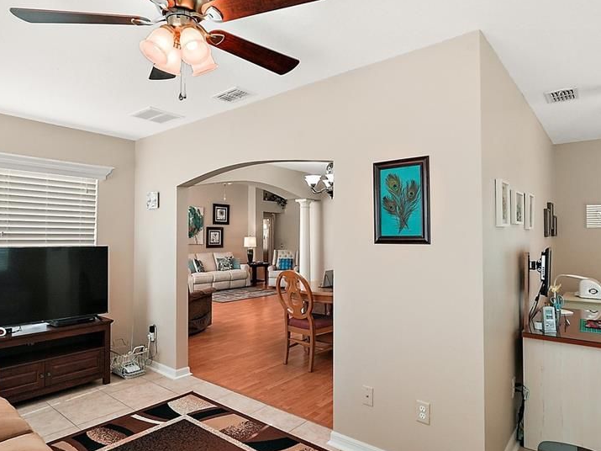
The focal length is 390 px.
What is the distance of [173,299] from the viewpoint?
13.3 feet

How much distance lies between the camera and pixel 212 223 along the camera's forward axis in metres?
10.7

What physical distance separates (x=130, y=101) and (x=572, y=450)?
423 centimetres

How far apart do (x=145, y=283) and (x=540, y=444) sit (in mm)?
3917

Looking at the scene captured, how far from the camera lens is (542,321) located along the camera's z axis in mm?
2906

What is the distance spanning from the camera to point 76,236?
4.09 m

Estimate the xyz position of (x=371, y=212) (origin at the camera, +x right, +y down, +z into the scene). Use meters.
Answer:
(0.47, -0.09, 2.61)

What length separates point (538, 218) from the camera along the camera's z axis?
3906mm

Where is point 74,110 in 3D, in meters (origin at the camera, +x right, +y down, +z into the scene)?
(-2.09, -1.06, 3.51)

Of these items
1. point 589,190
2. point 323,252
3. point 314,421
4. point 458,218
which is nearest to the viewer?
point 458,218

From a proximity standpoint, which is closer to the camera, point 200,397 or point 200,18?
point 200,18

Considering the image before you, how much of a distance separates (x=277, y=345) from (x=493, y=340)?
3310 millimetres

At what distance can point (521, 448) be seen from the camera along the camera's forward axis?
2.82 m

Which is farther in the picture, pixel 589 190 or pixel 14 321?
pixel 589 190

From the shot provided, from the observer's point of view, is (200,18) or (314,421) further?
(314,421)

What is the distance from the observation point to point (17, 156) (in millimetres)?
3601

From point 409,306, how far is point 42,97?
332 centimetres

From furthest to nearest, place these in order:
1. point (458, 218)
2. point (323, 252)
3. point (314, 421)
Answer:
point (323, 252)
point (314, 421)
point (458, 218)

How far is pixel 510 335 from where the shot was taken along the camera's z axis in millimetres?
2851

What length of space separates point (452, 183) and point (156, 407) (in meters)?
2.96

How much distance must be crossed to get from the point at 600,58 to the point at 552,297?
1.77m

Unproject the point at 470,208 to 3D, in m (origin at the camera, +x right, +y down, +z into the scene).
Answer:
(0.96, -0.10, 2.23)

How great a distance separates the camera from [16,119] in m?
3.66
